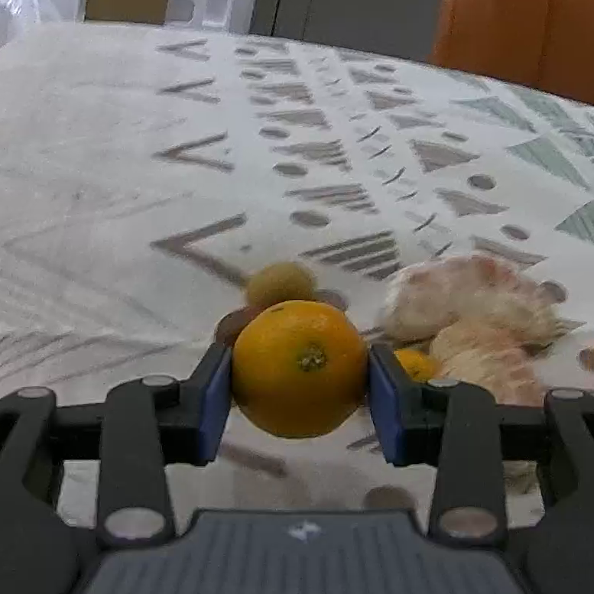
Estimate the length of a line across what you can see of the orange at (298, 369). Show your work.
Actual span ≈ 3.4 cm
Endpoints: (297, 437), (301, 301)
Apparent span = √((301 − 297)² + (437 − 301)²) = 136 px
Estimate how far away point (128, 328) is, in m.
0.200
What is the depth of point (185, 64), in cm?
41.1
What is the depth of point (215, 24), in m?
1.617
